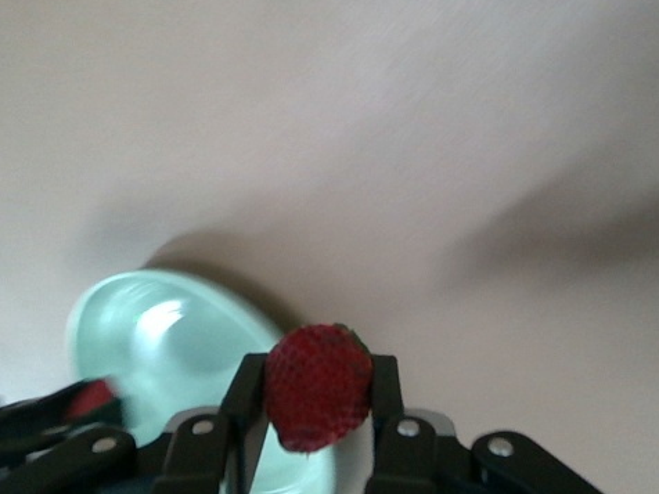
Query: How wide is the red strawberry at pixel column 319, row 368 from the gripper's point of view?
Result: approx. 2.8 cm
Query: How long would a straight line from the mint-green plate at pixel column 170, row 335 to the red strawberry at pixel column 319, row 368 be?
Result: approx. 22.7 cm
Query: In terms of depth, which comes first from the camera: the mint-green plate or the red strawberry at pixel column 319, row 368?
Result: the red strawberry
